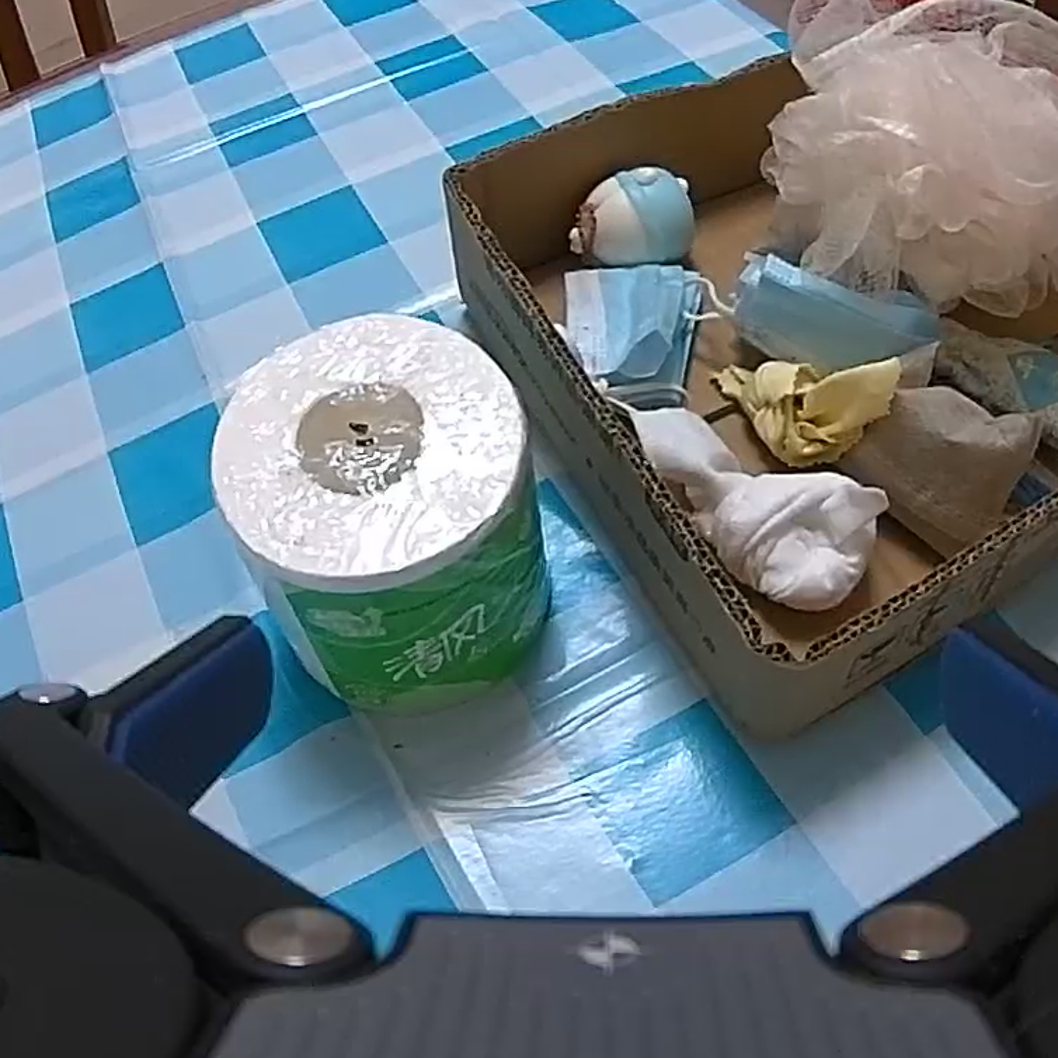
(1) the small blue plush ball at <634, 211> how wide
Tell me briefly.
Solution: The small blue plush ball at <634, 211>: about 5.1 centimeters.
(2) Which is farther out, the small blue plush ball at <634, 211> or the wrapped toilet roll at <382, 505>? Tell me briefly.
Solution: The small blue plush ball sits farther back.
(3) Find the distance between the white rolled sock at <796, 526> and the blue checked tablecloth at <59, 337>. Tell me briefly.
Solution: Roughly 36.5 centimeters in a straight line.
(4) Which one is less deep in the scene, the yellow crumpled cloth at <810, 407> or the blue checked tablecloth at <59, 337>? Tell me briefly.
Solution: Going with the yellow crumpled cloth.
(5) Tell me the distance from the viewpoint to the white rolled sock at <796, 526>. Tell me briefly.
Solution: The white rolled sock at <796, 526> sits about 34.6 centimeters away.
